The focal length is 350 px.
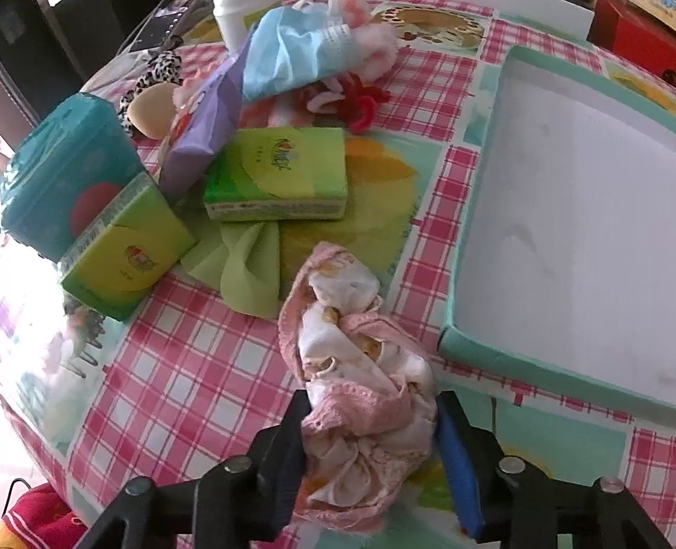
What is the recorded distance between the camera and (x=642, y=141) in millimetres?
173

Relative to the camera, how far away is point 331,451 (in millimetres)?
94

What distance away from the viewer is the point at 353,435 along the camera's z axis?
0.321ft

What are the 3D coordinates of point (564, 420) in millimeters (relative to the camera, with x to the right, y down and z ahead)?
(90, 57, 108)

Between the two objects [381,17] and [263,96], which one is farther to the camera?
[381,17]

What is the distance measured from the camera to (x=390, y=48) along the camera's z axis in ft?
0.640

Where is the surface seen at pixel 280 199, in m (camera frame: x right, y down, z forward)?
(-0.025, -0.033, 0.147)

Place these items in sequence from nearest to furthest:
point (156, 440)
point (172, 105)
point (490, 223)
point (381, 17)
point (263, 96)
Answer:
point (156, 440), point (490, 223), point (263, 96), point (172, 105), point (381, 17)

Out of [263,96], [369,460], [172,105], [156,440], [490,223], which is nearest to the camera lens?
[369,460]

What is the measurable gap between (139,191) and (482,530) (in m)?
0.171

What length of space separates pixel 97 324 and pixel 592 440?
25.5 centimetres

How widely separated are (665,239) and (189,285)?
268 millimetres

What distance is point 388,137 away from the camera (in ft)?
0.624

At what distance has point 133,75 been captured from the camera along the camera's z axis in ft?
1.019

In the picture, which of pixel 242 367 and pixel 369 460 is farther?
pixel 242 367

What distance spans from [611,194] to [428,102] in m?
0.130

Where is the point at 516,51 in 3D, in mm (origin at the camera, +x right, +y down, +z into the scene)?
(123, -168, 190)

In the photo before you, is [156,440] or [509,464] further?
[156,440]

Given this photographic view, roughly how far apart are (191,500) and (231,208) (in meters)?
0.119

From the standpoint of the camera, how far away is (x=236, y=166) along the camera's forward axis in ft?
0.483

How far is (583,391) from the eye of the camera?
3.82 inches

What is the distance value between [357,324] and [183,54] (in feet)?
1.279

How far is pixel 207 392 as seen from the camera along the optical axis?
13.6 cm
